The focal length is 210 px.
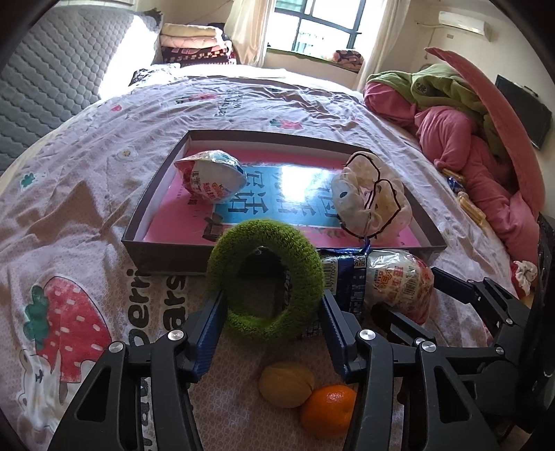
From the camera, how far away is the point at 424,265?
0.138 m

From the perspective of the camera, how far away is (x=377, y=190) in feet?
0.678

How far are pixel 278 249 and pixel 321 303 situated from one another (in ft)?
0.120

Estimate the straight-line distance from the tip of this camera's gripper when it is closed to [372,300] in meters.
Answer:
0.068

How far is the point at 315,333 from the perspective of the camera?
0.128 metres

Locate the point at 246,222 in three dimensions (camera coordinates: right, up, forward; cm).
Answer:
(-1.5, 0.9, 11.5)

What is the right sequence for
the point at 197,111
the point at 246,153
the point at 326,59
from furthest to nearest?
the point at 326,59 → the point at 197,111 → the point at 246,153

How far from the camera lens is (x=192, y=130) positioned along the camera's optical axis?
0.276 metres

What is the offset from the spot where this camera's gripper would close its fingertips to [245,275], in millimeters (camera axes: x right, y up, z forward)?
(-21, 7, 26)

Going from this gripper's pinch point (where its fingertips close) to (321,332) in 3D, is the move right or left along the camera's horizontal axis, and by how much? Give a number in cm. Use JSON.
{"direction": "right", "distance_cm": 3.1}

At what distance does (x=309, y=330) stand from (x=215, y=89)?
69.7 cm

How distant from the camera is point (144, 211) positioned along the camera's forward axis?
0.535 ft

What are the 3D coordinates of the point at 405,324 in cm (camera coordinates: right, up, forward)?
(8.3, -5.5, 10.8)

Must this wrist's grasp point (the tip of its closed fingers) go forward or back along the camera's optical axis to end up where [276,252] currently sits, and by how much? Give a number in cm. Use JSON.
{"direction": "back", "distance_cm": 2.4}

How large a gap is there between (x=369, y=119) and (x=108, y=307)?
0.779 m

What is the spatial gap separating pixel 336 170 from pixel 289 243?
239 mm

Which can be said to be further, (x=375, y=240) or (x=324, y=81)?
(x=324, y=81)

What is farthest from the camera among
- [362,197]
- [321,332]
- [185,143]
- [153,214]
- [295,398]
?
[185,143]

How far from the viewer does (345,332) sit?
0.078 metres

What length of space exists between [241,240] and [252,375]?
0.281 ft

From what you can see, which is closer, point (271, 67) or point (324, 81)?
point (324, 81)

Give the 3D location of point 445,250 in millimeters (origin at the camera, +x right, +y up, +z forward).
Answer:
(243, -18, 233)

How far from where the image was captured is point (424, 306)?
122 millimetres

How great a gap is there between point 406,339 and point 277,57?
292.7 cm

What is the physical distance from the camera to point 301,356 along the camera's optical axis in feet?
0.421

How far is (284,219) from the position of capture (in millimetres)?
206

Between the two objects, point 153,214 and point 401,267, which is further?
point 153,214
